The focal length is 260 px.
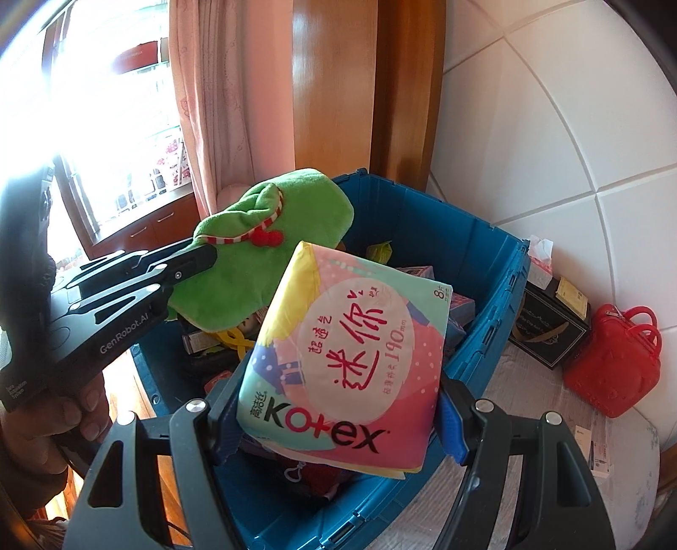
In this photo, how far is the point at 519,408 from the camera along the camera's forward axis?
0.444m

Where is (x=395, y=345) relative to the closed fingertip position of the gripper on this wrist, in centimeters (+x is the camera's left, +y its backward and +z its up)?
(-2.0, 3.7, 1.5)

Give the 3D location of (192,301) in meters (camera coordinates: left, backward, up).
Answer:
(0.105, -0.166, -0.011)

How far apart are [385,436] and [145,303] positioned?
122mm

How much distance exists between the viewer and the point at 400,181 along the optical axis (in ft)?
2.060

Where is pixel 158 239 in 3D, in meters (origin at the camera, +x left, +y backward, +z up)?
(0.935, -1.106, 0.242)

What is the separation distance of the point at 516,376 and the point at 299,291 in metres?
0.648

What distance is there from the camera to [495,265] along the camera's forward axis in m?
0.450

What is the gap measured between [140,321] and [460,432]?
14.2 cm

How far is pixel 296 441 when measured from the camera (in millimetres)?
77

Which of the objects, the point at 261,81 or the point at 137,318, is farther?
the point at 261,81

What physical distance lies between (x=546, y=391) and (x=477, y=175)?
588mm

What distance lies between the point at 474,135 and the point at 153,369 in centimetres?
76.1

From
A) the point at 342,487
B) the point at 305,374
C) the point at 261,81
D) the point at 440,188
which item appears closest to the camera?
the point at 305,374

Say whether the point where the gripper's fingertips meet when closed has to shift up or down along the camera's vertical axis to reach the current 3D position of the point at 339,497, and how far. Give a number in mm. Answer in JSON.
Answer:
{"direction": "down", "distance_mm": 220}

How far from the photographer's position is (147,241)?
105.5 cm

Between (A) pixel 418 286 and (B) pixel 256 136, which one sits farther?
(B) pixel 256 136

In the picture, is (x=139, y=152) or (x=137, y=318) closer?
(x=137, y=318)

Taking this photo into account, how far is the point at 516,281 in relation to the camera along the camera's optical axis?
309 millimetres

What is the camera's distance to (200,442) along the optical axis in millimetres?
58

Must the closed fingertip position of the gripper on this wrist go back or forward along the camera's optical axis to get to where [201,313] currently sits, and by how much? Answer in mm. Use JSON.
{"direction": "forward", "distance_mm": 42}

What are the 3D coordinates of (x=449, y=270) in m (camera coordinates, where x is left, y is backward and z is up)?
(-0.244, -0.531, 0.034)

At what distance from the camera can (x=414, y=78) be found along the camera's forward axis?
1.396 feet

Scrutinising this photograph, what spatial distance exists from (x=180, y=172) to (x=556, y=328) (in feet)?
6.089

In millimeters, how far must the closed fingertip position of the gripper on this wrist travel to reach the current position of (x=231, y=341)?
277

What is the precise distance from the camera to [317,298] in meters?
0.098

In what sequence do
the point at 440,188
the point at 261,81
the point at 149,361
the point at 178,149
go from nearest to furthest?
the point at 149,361
the point at 440,188
the point at 261,81
the point at 178,149
